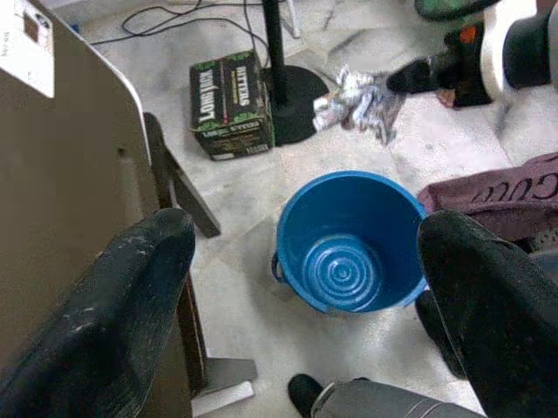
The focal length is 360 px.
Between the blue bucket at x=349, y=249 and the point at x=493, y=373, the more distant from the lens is the blue bucket at x=349, y=249.
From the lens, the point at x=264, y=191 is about 91.2 centimetres away.
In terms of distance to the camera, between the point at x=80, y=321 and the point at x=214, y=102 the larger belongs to the point at x=214, y=102.
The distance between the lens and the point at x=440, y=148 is 93.0 centimetres.
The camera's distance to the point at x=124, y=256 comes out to 6.8 centimetres.
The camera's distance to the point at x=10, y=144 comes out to 20.4 centimetres.
